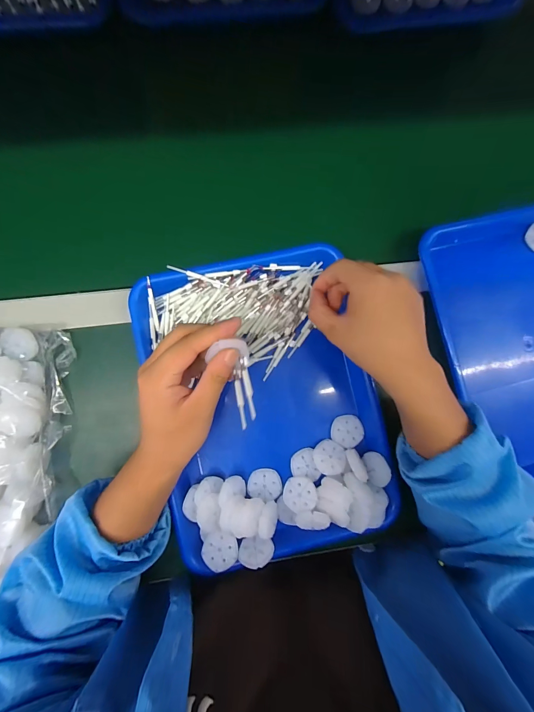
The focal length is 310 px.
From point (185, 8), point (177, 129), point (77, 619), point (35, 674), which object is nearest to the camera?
point (35, 674)

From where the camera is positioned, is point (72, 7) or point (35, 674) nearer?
point (35, 674)

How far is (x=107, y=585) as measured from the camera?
0.264 meters

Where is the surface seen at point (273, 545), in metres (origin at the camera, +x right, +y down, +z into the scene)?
(0.007, 0.206, 0.337)

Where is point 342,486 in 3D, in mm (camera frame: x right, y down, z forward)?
(81, 140, 331)

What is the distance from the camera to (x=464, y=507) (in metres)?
0.279

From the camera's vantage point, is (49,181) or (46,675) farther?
(49,181)

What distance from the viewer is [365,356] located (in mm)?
298

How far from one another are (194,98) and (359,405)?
0.728 metres

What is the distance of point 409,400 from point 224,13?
0.536 m

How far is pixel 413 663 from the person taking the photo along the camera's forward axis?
0.207 meters

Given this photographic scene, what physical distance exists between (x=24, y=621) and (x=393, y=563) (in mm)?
350

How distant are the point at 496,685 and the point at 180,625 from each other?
22.6cm

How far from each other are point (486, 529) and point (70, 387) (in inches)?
17.46

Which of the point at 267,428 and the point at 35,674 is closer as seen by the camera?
the point at 35,674

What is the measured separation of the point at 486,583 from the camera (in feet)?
0.879

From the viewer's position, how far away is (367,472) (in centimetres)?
36.3

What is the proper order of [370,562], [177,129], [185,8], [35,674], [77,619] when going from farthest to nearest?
1. [177,129]
2. [185,8]
3. [370,562]
4. [77,619]
5. [35,674]

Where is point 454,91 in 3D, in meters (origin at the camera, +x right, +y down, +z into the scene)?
(0.338, -0.479, 0.561)

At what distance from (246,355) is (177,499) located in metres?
0.187

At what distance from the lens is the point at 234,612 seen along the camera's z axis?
0.299 m

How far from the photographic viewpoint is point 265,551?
330mm

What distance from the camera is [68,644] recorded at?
265 millimetres
